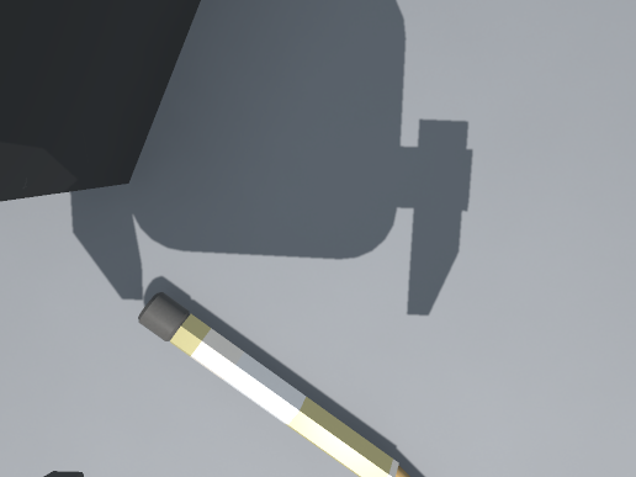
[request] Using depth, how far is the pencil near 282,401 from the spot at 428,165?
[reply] Somewhere around 7.8 centimeters.
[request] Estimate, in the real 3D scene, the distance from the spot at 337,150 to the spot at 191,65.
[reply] Somewhere around 4.6 centimeters.
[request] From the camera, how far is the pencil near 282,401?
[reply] Estimated at 15.3 centimeters.
